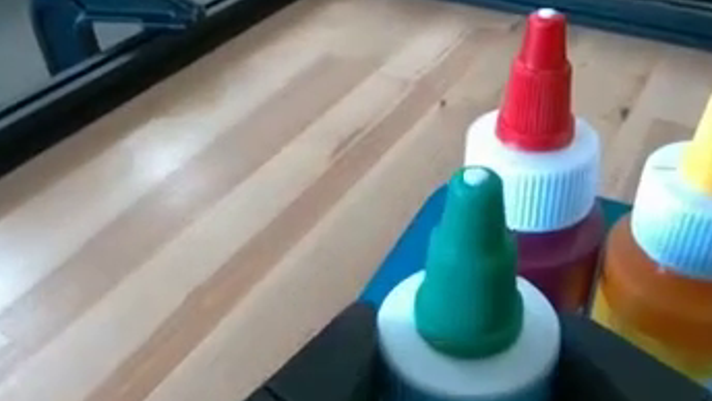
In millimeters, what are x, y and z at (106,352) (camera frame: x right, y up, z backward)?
(-80, -50, -223)

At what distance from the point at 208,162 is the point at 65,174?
0.204ft

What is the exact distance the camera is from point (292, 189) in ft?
0.943

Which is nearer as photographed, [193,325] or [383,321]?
[383,321]

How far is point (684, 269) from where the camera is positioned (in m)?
0.116

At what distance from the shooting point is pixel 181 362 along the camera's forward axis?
21.8 centimetres

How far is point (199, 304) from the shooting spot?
23.7 cm

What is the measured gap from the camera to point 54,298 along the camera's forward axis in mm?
246

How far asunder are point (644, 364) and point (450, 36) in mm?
343

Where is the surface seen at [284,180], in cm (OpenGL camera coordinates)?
(-3.0, 0.8, -29.3)

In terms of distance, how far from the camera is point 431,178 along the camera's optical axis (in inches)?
11.33

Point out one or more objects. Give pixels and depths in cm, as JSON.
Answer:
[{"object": "green-tipped food coloring bottle", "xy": [468, 296], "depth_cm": 8.2}]

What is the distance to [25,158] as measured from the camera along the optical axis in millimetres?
317

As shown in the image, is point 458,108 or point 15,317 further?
point 458,108

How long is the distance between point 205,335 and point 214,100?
161 mm

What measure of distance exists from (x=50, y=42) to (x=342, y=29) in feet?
0.551

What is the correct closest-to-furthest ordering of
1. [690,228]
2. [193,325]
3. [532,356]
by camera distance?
[532,356] → [690,228] → [193,325]

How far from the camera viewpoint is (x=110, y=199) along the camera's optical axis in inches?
11.43
